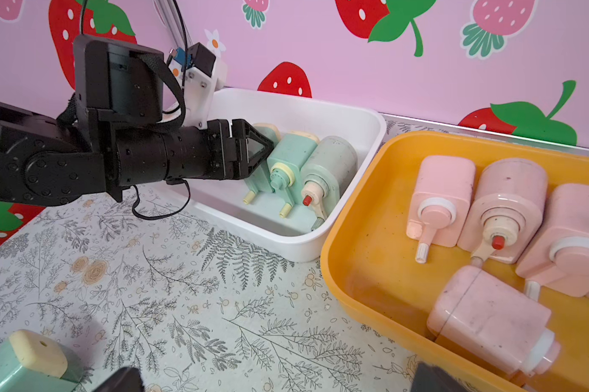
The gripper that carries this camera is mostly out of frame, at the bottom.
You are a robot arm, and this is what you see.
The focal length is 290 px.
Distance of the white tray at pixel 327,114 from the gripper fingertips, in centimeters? approximately 42.9 centimeters
